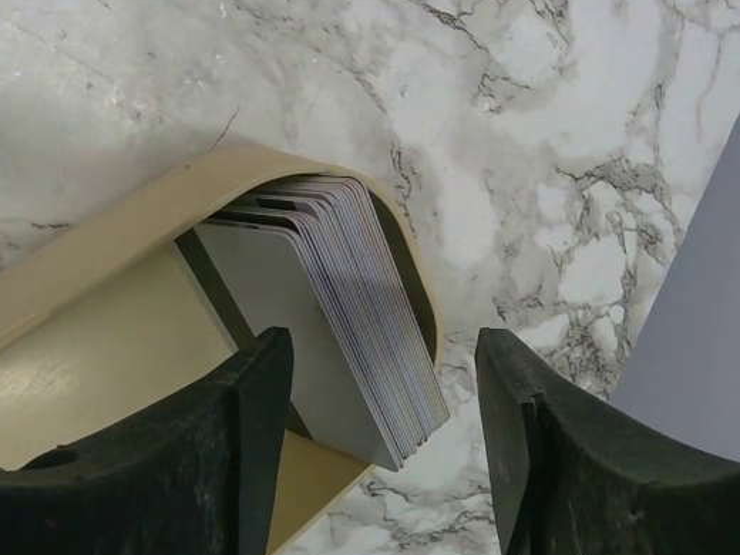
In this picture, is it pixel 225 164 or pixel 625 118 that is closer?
pixel 225 164

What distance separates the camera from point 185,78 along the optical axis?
16.8 cm

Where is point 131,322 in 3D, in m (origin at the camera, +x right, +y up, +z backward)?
(-0.067, -0.013, -0.179)

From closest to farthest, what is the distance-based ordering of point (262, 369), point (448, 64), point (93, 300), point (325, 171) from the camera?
point (262, 369) < point (325, 171) < point (93, 300) < point (448, 64)

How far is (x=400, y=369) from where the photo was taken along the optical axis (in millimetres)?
166

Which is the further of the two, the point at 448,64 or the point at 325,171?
the point at 448,64

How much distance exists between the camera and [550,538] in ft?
0.263

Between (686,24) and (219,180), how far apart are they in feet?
0.855

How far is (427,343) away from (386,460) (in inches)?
1.41

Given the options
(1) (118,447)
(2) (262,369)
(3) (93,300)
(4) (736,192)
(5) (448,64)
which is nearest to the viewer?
(1) (118,447)

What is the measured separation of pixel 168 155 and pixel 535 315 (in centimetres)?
18.7

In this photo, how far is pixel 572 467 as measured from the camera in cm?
6.9

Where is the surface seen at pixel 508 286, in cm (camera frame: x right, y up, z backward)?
(6.2, -0.4, -27.3)

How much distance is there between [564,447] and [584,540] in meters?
0.014

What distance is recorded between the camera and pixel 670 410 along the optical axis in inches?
14.32

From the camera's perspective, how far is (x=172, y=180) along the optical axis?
0.162m

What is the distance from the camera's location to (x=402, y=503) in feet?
0.908

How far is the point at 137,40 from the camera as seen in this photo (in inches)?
6.23

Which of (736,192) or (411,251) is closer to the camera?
(411,251)

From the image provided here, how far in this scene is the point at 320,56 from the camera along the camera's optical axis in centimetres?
18.8

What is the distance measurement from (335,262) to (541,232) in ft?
0.511

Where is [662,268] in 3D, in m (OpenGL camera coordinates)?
(0.171, 0.005, -0.348)
